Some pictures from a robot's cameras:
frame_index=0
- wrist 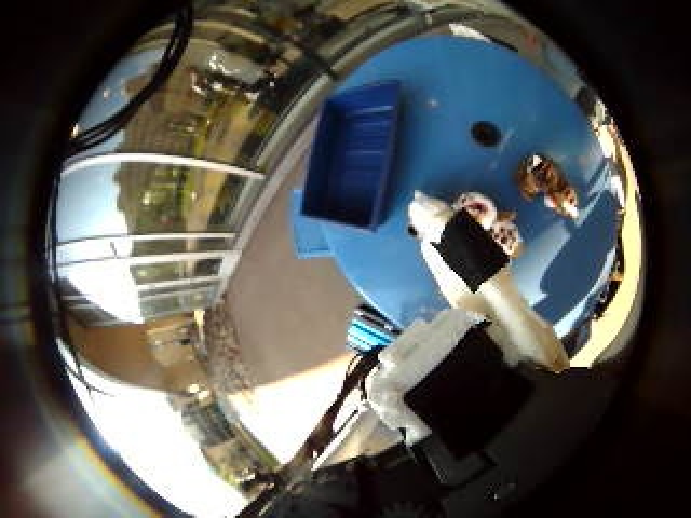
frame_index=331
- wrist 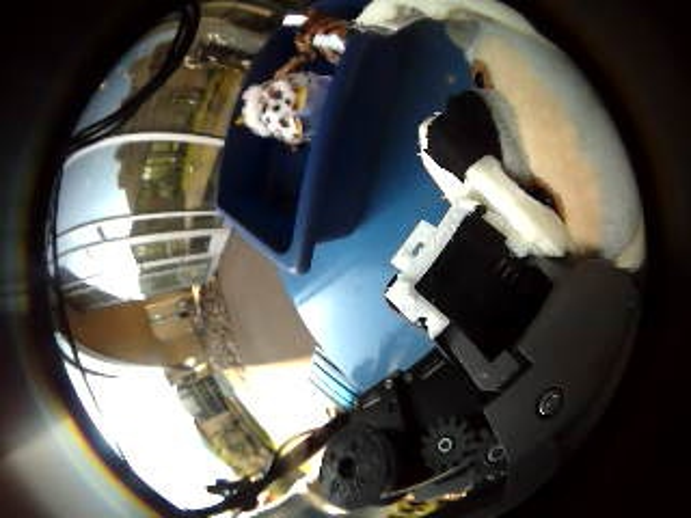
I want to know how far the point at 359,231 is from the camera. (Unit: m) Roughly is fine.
That's 0.2 m.
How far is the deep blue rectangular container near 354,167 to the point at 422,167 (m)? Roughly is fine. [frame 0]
About 0.2 m, straight-line.
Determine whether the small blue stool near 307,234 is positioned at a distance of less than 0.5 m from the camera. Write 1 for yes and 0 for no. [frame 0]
0
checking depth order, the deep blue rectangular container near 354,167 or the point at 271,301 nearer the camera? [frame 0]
The deep blue rectangular container near 354,167 is closest.
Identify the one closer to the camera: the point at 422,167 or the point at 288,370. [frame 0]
the point at 422,167
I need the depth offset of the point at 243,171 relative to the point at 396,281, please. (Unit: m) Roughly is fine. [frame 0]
The point at 243,171 is farther by 1.0 m.
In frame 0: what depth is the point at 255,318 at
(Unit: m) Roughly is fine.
It's roughly 2.4 m from the lens.
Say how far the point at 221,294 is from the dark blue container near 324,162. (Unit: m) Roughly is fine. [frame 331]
Close to 4.3 m.
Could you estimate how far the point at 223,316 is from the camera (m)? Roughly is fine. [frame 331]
Depth: 3.3 m.
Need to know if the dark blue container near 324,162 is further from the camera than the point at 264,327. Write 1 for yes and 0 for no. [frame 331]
0
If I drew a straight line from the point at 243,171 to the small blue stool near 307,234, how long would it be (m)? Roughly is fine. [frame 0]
It's about 1.2 m.
